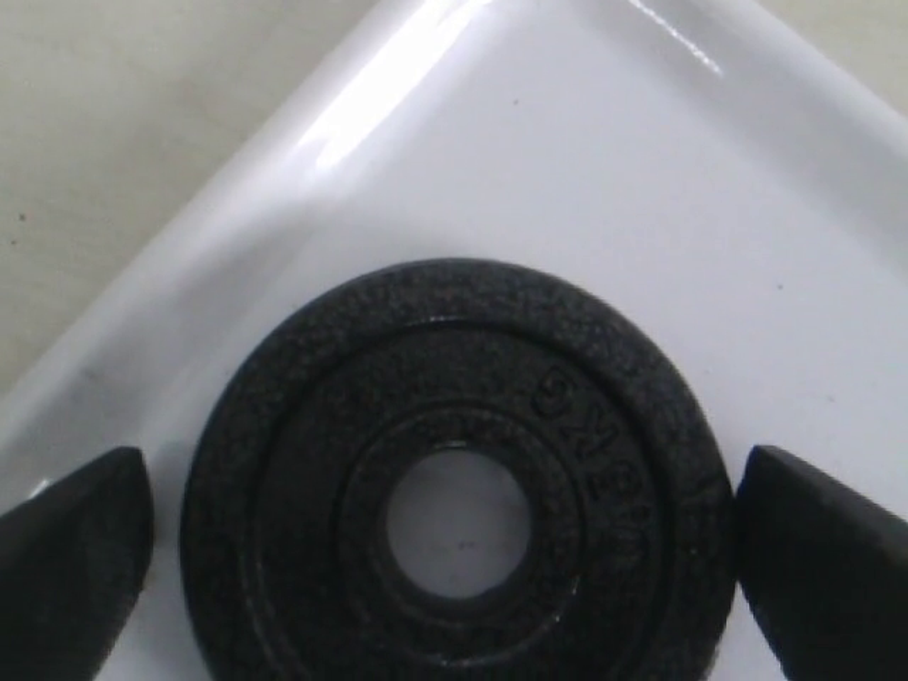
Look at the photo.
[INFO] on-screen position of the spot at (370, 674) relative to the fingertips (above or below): below
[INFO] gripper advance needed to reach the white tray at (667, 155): 3.6 cm
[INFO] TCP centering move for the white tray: 4.3 cm to the right and 5.2 cm up
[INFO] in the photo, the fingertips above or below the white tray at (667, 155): below
